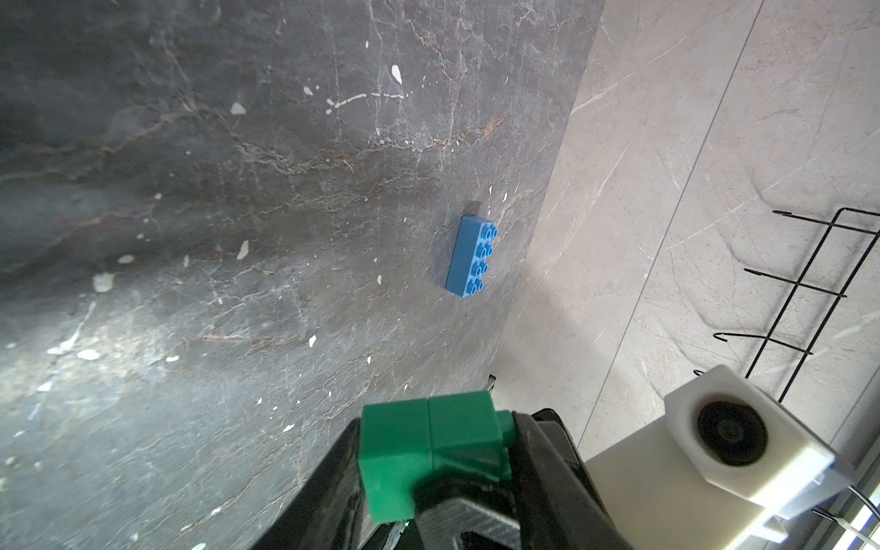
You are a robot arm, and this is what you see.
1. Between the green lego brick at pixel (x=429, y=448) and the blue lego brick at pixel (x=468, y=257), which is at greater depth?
The blue lego brick is further.
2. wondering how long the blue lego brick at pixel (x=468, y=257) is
Roughly 2.6 inches.
